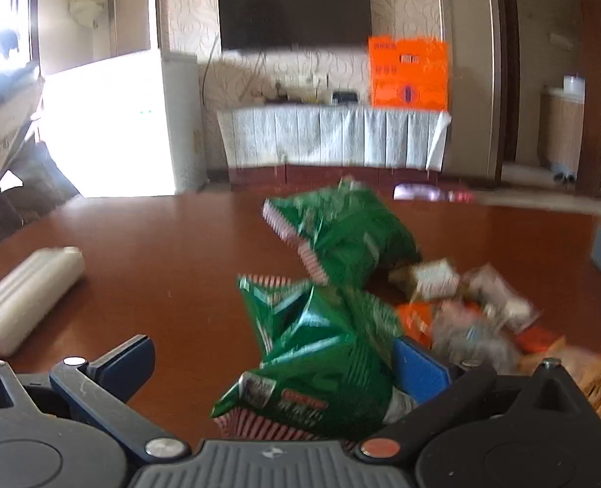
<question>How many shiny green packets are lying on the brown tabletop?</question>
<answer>There are two shiny green packets on the tabletop.</answer>
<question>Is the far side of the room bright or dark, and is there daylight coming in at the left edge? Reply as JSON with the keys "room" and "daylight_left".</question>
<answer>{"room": "bright", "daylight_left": true}</answer>
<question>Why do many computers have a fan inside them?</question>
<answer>A fan moves air over hot parts such as the processor so they don't overheat.</answer>
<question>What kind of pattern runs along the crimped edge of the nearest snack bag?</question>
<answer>Thin stripes</answer>
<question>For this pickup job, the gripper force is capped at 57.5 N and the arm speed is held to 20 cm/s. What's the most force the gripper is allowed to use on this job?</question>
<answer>The gripper force is capped at 57.5 N.</answer>
<question>Out of the point at (x=261, y=85) and the table @ (x=158, y=261), which is closer in? Answer in a sentence.</question>
<answer>Measured from the camera, the closer of the point at (x=261, y=85) and the table @ (x=158, y=261) is the table @ (x=158, y=261).</answer>
